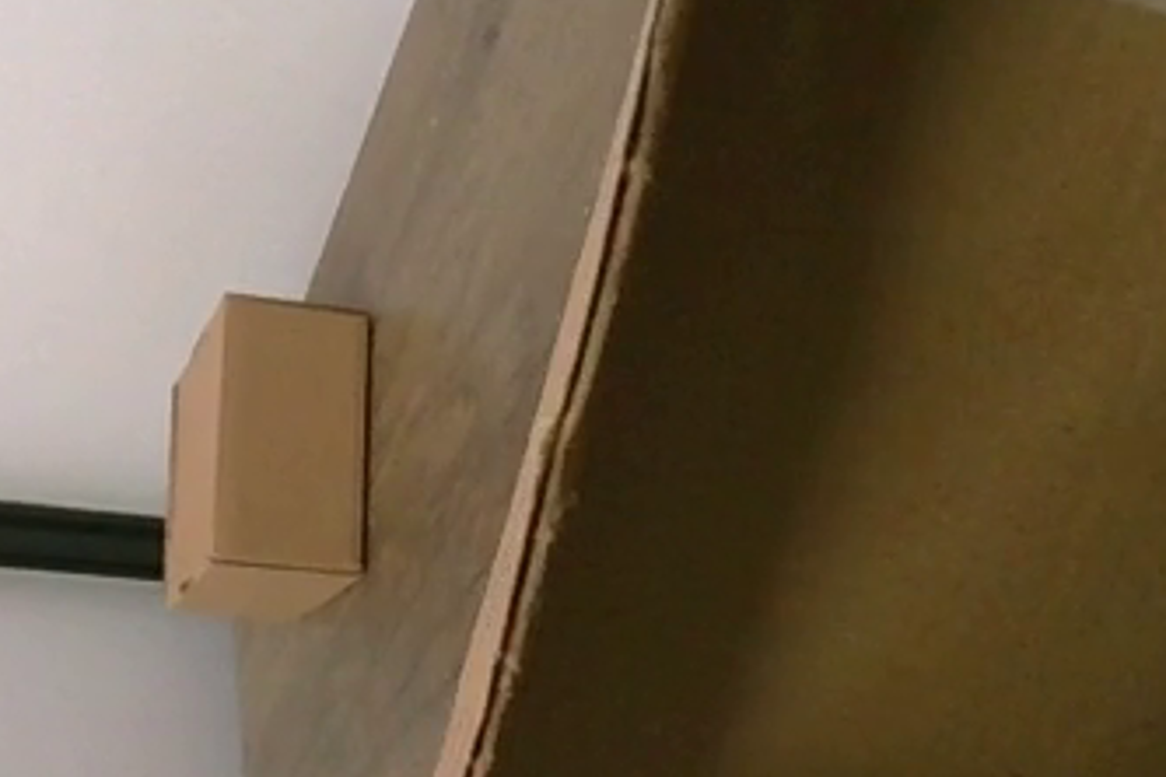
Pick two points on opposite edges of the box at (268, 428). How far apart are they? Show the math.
Physical span ≈ 13.6 cm
Edge pixels: (262, 618), (273, 303)
Span in pixels = √((273 − 262)² + (618 − 303)²) = 315 px
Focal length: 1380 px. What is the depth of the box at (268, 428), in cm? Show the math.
Distance = focal length × physical span / span in pixels = 1380 × 13.6 / 315 = 59.6 cm
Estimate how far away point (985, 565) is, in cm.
13.4
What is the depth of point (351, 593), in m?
0.556
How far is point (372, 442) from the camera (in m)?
0.552
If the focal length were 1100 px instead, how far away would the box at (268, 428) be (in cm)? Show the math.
Distance = focal length × physical span / span in pixels = 1100 × 13.6 / 315 = 47.5 cm
